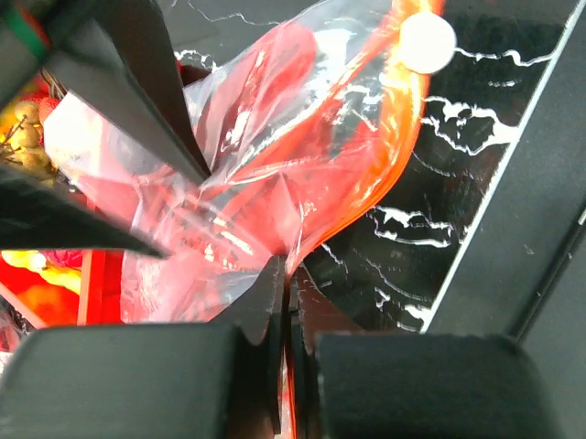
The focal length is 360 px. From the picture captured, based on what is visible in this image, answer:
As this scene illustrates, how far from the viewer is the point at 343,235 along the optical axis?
233 millimetres

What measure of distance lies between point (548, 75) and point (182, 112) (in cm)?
17.1

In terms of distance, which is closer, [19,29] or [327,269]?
[19,29]

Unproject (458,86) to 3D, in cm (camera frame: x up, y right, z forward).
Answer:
(7.4, 8.8, 19.1)

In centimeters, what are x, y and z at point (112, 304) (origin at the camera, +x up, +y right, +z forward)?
(-7.0, -15.6, 30.3)

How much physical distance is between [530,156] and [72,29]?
0.642ft

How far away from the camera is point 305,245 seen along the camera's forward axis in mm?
131

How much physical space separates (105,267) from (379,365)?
1.013 ft

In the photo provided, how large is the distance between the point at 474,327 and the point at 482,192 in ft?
0.240

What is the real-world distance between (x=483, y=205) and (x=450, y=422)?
183 millimetres

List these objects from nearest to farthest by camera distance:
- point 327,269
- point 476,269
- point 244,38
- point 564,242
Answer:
point 564,242 < point 476,269 < point 327,269 < point 244,38

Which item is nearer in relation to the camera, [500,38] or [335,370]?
[335,370]

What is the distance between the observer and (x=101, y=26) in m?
0.090

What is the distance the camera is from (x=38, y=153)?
1.161 ft

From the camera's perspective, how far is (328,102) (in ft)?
0.445

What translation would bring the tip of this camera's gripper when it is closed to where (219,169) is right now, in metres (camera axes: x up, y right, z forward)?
(0.043, -0.031, 0.008)

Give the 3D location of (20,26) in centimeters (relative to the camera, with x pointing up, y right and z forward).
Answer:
(4.4, -6.1, 7.9)

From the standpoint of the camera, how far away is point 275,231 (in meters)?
0.144

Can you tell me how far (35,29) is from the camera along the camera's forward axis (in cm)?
8.2

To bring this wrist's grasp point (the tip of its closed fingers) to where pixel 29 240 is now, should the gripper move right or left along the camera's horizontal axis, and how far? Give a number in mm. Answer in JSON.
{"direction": "left", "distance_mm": 71}

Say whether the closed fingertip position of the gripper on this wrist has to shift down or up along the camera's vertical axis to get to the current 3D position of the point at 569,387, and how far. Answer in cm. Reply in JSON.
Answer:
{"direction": "down", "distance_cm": 5.6}

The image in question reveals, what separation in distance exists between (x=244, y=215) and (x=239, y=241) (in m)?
0.013

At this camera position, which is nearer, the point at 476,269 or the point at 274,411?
the point at 274,411

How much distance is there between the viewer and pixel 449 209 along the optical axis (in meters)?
0.194

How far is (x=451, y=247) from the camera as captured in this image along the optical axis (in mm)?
194

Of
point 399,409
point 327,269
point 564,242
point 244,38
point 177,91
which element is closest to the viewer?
point 399,409

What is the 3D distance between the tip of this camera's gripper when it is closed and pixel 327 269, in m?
0.095
